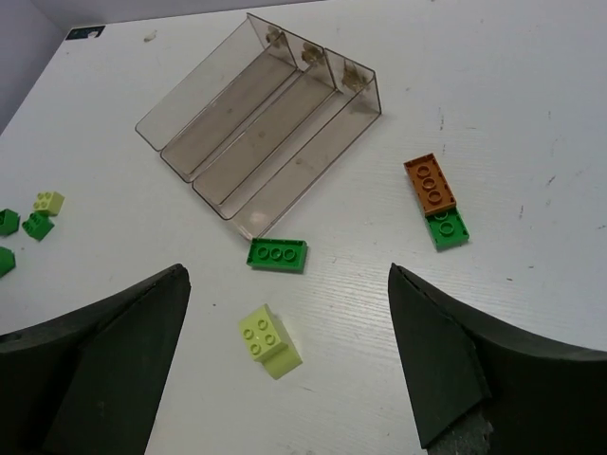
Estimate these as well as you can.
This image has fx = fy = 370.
Compared with the bright green lego at (49, 203), does the orange lego at (431, 185) need the focus ring turned more toward infinity?
[A] no [B] yes
-> A
If the orange lego at (431, 185) slid into the bright green lego at (49, 203), which way would the bright green lego at (49, 203) get knocked from the camera's view, left or right?
[A] left [B] right
-> A
Sweeping the orange lego at (431, 185) farther from the bright green lego at (49, 203): fingers go on which side of the orange lego at (431, 185), right or left, in the camera view?
[A] right [B] left
-> B
Which of the orange lego at (431, 185) or the bright green lego at (49, 203) could the wrist camera touch with a longer straight move?
[A] the orange lego [B] the bright green lego
-> B
